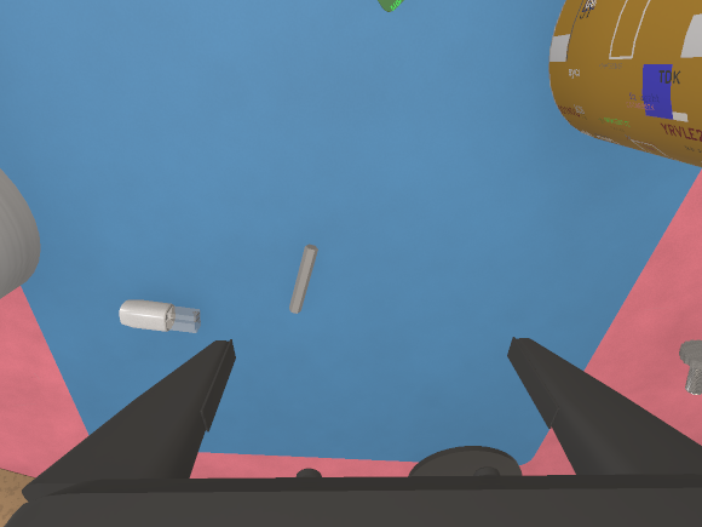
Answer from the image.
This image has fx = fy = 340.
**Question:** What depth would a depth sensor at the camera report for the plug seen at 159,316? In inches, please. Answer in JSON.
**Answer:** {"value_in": 7.1}

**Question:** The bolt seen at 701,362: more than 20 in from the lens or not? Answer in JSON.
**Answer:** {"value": false}

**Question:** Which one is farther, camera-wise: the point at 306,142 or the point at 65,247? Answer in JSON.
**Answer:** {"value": "point at 65,247"}

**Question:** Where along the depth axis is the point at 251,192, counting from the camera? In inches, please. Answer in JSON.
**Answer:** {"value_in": 6.3}

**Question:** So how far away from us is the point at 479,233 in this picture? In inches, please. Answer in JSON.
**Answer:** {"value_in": 6.8}

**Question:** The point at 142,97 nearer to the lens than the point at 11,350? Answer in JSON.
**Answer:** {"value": true}

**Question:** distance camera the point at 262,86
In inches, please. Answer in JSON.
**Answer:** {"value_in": 5.4}

